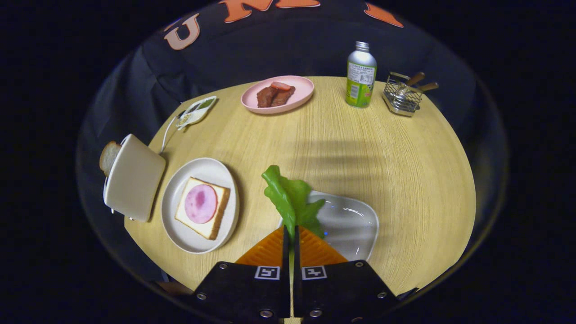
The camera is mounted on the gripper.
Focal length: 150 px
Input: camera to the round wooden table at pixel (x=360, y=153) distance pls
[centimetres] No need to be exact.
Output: 24 centimetres
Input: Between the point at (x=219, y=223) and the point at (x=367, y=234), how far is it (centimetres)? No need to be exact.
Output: 23 centimetres
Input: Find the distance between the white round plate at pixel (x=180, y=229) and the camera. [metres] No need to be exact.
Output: 0.20 metres
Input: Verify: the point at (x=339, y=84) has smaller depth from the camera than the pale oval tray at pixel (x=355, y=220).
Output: No
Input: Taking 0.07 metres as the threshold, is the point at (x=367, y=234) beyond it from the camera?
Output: Yes
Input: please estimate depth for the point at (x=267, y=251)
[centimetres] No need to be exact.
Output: 9 centimetres
